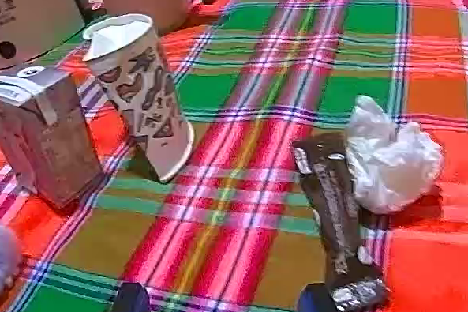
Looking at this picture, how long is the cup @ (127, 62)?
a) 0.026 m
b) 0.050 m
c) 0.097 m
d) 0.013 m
c
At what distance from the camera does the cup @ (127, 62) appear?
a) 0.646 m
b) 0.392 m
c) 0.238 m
c
